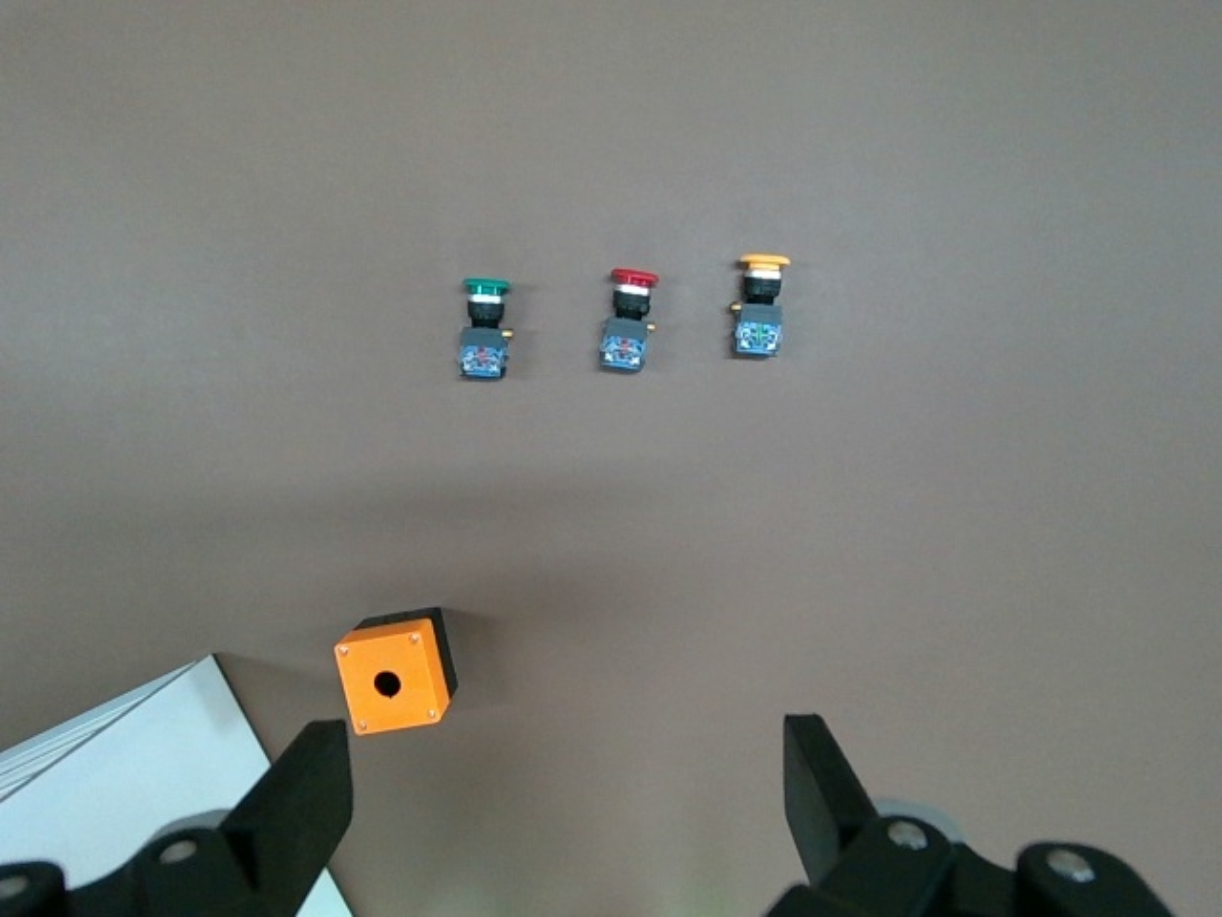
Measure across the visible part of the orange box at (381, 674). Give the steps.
Real size ~ 8.9 cm
Opposite edges: (341, 684), (451, 659)
Size in the image = sqrt((451 - 341)**2 + (684 - 659)**2) = 113 px
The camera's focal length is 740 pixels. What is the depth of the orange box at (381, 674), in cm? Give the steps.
Depth = focal length * real size / size in the image = 740 * 8.9 / 113 = 58.3 cm
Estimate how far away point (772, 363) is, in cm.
61.2
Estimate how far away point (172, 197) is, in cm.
60.1
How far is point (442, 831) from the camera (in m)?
0.674
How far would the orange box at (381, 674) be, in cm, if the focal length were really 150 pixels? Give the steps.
Depth = focal length * real size / size in the image = 150 * 8.9 / 113 = 11.8 cm
